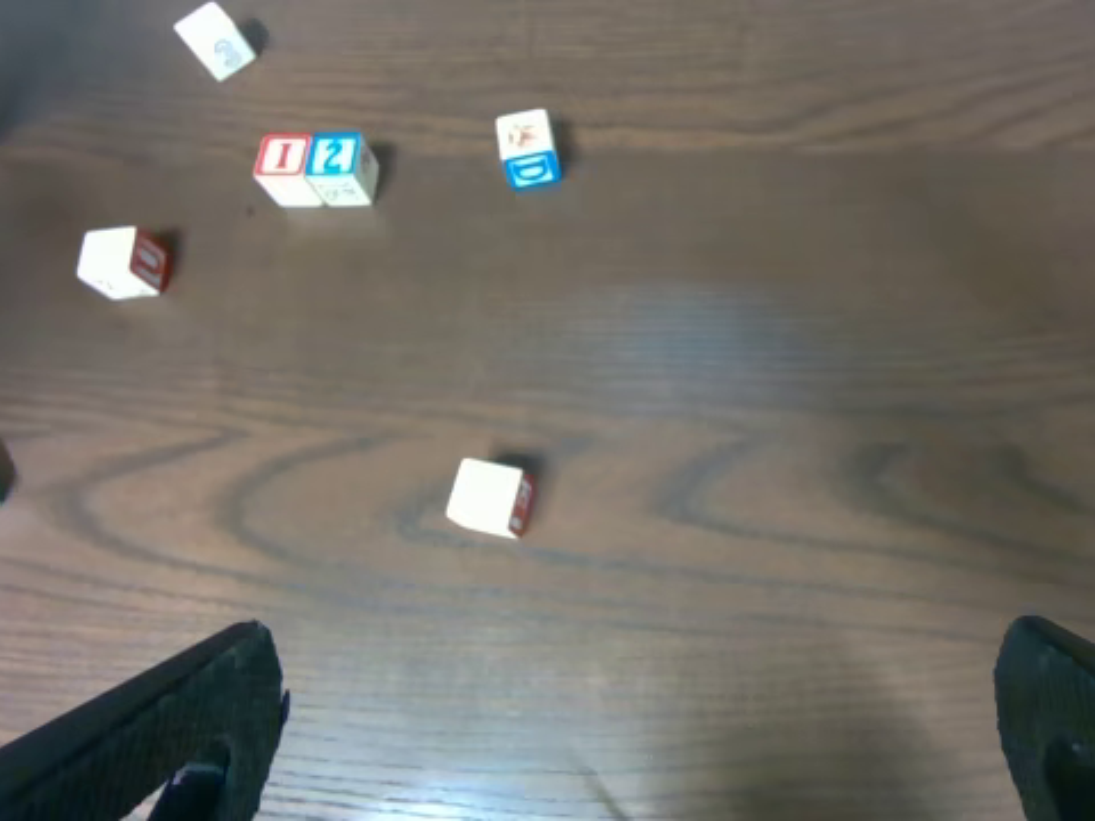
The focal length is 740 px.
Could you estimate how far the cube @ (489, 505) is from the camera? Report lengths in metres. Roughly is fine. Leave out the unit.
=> 0.35
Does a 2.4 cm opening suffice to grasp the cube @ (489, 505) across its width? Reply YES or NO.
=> NO.
